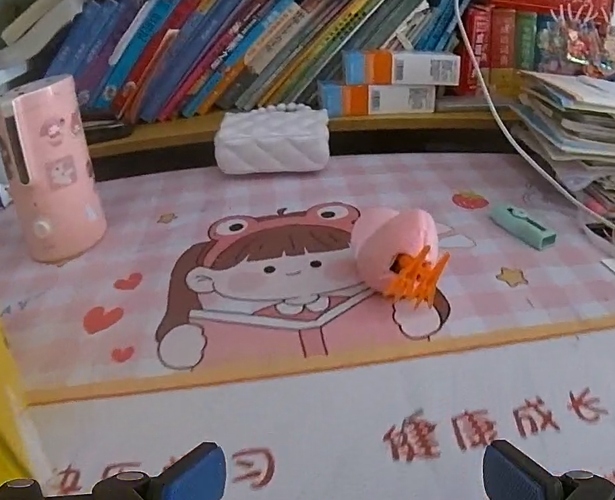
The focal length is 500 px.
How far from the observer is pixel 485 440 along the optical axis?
24.2 centimetres

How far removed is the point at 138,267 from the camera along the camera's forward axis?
0.413 metres

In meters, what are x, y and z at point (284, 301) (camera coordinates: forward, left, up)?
(0.359, 0.016, -0.037)

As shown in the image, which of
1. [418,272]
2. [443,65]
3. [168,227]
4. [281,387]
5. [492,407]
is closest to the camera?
[492,407]

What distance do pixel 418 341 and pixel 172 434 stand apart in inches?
6.39

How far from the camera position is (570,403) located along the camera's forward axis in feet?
0.844

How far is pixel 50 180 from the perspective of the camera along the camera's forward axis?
15.65 inches

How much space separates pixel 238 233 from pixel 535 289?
0.256 metres

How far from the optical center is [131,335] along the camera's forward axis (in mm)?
337

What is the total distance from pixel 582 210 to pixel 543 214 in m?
0.045

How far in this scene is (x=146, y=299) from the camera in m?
0.373

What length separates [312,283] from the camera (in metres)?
0.375

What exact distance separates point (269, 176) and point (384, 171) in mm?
128

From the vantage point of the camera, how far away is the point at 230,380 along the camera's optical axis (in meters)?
0.293

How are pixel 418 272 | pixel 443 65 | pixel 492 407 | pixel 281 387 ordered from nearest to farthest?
pixel 492 407, pixel 281 387, pixel 418 272, pixel 443 65

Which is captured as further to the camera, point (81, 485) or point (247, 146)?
point (247, 146)

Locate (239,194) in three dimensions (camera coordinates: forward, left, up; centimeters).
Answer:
(52.0, 7.1, 5.8)

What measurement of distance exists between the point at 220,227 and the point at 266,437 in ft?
0.806

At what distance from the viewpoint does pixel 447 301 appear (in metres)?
0.348

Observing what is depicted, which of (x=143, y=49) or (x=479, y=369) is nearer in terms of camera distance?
(x=479, y=369)

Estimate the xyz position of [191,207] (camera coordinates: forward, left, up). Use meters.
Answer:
(0.504, 0.118, 0.045)

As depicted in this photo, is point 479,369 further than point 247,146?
No

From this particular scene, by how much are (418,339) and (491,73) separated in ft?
1.718
